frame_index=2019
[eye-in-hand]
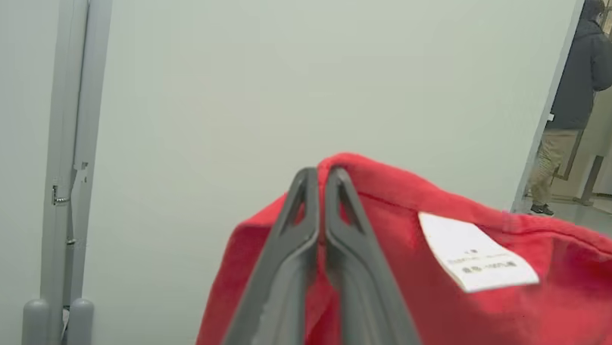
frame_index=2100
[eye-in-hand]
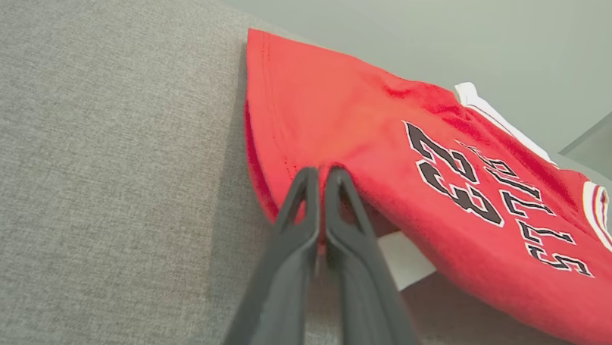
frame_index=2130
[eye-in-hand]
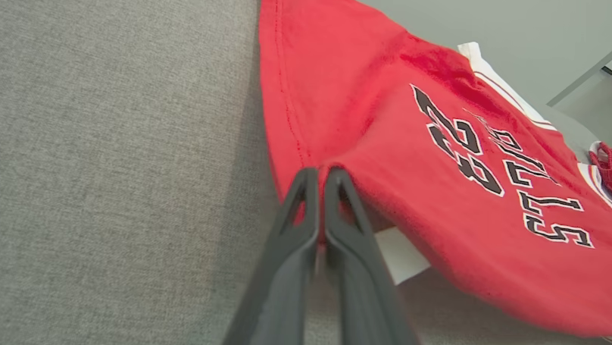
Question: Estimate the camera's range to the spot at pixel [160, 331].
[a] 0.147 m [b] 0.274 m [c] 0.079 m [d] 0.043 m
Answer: [a] 0.147 m

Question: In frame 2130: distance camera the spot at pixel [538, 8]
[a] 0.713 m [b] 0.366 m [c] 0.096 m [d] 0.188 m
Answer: [a] 0.713 m

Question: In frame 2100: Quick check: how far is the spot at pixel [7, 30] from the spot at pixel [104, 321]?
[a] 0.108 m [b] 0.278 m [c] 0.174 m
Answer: [c] 0.174 m

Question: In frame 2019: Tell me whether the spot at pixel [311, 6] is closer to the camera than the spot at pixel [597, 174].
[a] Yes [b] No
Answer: [a] Yes

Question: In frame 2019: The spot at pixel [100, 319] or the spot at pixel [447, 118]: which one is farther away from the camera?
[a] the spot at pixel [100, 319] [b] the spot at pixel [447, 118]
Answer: [b] the spot at pixel [447, 118]

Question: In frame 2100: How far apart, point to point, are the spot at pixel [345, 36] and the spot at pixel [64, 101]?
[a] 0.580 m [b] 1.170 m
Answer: [a] 0.580 m

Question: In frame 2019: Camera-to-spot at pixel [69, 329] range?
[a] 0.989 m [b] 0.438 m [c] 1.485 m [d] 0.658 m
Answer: [d] 0.658 m

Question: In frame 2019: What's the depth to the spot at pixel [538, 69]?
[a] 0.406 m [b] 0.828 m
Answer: [b] 0.828 m

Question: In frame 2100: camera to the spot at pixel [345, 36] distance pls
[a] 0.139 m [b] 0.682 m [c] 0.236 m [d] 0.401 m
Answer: [b] 0.682 m

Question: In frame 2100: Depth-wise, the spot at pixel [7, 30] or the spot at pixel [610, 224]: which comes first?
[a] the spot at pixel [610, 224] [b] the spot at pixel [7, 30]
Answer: [b] the spot at pixel [7, 30]

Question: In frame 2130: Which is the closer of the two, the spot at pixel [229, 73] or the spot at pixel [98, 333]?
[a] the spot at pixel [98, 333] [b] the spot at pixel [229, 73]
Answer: [a] the spot at pixel [98, 333]

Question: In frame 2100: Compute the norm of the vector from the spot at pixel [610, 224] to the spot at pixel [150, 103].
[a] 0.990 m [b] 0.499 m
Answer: [b] 0.499 m

